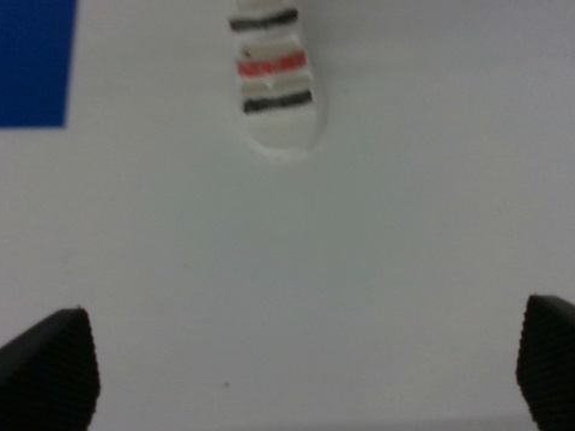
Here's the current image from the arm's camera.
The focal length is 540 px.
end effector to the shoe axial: 21 centimetres
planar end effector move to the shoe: Left: 1 centimetre and up: 4 centimetres
